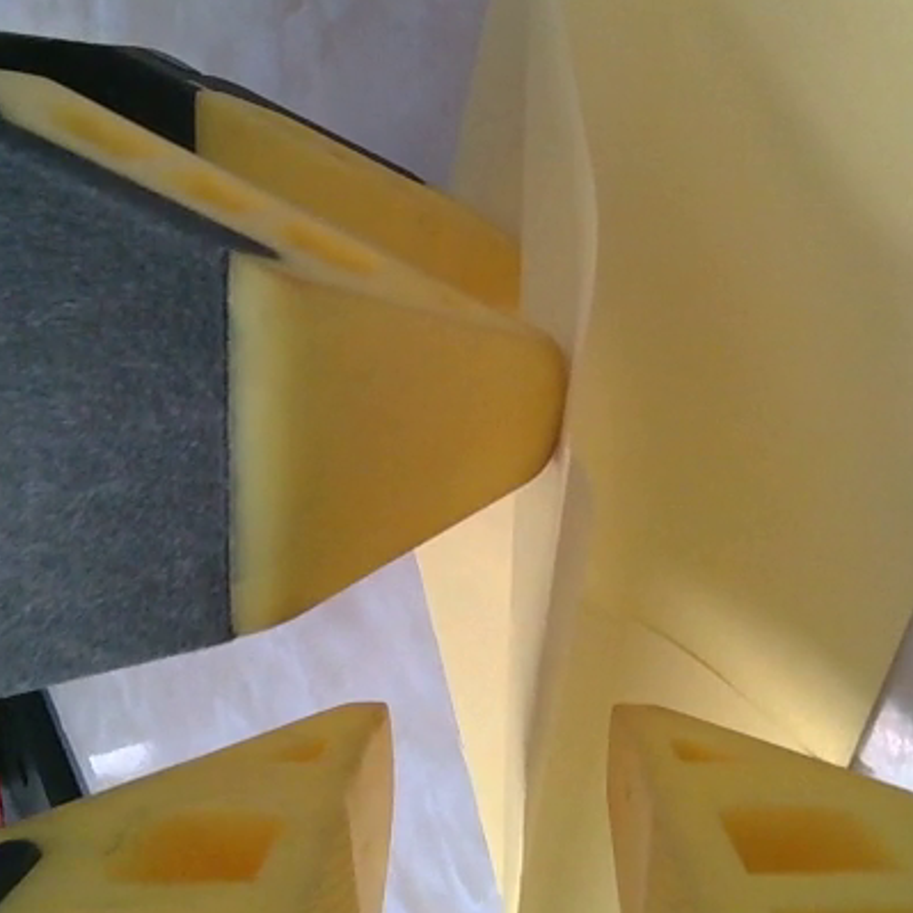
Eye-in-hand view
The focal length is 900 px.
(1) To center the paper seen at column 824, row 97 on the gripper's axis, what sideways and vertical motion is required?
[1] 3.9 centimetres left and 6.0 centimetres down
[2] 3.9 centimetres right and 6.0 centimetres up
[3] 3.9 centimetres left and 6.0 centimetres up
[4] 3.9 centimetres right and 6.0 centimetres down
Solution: 2
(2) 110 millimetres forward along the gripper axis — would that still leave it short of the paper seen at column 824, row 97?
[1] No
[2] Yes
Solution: 1
